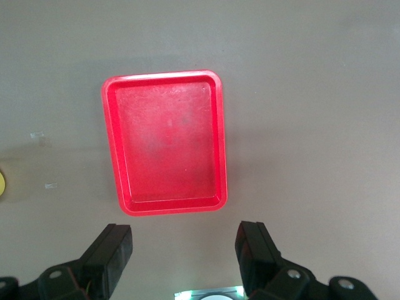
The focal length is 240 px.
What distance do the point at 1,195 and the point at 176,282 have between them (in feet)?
1.673

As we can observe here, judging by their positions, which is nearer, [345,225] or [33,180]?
[33,180]

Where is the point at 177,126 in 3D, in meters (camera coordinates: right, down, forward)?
(-0.058, -0.059, 0.572)

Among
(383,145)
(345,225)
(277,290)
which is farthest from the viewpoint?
(345,225)

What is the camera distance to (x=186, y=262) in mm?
665

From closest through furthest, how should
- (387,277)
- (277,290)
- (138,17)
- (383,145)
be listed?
(277,290)
(138,17)
(383,145)
(387,277)

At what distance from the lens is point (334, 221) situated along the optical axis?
642 millimetres

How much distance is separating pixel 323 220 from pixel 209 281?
1.173 ft

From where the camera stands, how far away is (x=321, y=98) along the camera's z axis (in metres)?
0.563

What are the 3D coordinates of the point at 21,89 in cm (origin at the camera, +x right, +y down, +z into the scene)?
(-41.2, -14.2, 54.8)

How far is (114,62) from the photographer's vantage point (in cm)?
53.7

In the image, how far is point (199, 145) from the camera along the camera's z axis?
584 millimetres

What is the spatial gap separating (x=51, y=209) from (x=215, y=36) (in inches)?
23.21

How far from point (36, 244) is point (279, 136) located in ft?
2.286

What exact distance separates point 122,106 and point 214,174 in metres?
0.272

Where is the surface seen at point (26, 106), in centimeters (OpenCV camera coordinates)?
(-40.9, -10.3, 55.8)

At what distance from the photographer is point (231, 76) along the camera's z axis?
1.799 ft

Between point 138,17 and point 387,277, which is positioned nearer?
point 138,17

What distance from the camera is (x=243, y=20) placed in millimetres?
521

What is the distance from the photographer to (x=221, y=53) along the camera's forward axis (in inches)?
21.11

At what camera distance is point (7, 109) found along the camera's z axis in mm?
559

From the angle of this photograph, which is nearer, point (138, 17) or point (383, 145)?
point (138, 17)

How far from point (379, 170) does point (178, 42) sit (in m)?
0.584
